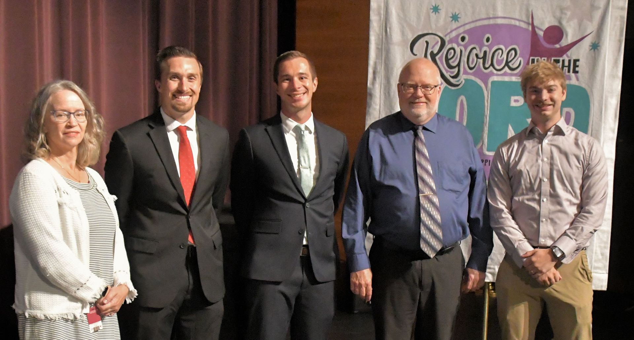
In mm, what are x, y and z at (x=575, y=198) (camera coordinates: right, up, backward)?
(1135, -126, -2295)

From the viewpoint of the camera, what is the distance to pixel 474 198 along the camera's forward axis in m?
2.30

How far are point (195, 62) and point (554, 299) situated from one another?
6.04 ft

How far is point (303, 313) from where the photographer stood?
2205 millimetres

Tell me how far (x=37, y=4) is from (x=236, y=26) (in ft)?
5.39

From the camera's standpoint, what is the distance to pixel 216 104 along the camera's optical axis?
12.1 ft

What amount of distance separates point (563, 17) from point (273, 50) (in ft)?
6.70

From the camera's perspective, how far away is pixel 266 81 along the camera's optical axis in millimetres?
4047

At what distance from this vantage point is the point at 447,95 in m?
3.40

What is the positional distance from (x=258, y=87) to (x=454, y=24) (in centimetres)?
154

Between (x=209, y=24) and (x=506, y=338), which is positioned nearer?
(x=506, y=338)

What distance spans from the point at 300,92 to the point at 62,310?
1.21 m

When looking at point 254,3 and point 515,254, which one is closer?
point 515,254

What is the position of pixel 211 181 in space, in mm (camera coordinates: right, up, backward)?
(-436, -49, -2156)

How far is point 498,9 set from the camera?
3.31 metres

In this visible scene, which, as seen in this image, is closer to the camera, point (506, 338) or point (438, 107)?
point (506, 338)

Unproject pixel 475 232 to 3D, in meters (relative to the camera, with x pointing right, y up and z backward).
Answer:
(0.70, -0.28, -2.31)

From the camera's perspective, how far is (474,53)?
3.35 meters

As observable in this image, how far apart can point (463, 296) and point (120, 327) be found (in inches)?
95.6

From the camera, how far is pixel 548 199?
7.50 feet

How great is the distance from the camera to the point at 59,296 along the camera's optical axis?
1.71 m
